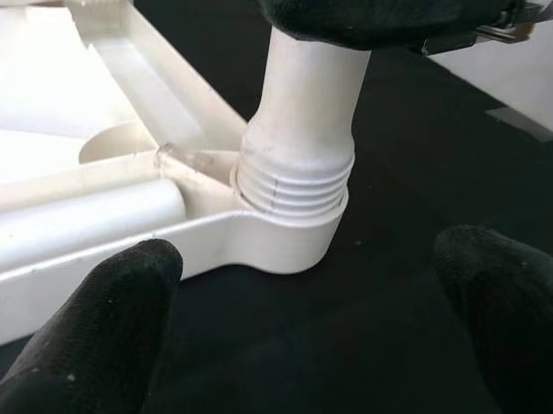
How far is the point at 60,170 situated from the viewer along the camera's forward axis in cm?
17.2

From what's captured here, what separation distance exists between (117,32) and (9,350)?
275 mm

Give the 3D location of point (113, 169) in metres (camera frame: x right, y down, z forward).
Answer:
(-0.073, -0.017, 0.181)

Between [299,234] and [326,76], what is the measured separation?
0.216 feet

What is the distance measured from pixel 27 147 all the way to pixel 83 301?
0.480 ft

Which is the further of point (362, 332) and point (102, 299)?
point (362, 332)

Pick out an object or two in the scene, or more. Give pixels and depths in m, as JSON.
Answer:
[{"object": "round socket", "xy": [293, 236], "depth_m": 0.172}]

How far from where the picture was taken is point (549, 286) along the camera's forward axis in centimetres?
6.8

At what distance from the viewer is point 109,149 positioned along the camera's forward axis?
194 mm

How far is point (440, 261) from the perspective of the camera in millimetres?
95

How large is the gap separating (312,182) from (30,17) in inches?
10.58

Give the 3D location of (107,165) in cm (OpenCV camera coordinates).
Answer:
(-7.5, -1.9, 18.1)

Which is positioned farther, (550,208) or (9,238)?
(550,208)

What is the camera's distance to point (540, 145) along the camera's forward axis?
1.093ft

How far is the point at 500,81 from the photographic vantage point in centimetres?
37.6

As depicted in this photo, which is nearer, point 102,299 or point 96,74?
point 102,299

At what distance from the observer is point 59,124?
0.795ft

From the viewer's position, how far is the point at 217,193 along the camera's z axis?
0.583 feet
